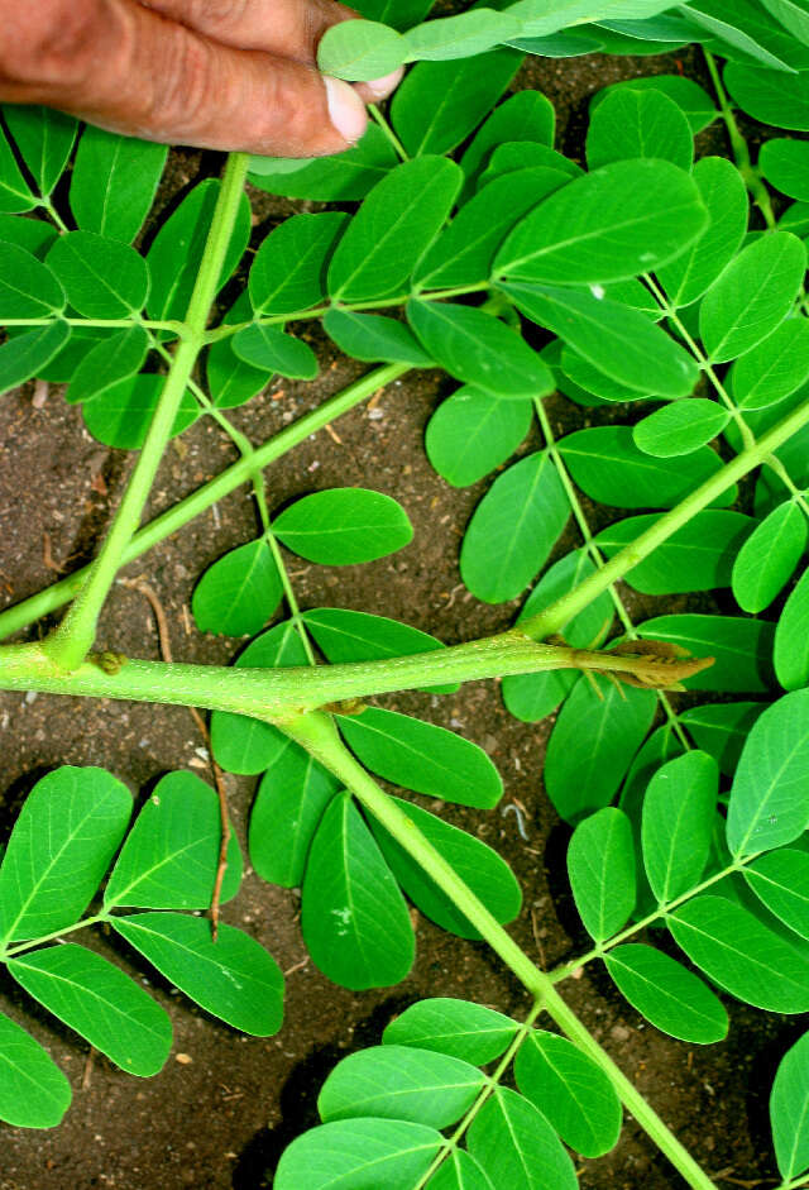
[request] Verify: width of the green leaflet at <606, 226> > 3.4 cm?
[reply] no
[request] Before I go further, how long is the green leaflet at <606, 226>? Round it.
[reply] 4 cm
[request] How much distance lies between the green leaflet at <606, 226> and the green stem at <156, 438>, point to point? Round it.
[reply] 10 cm
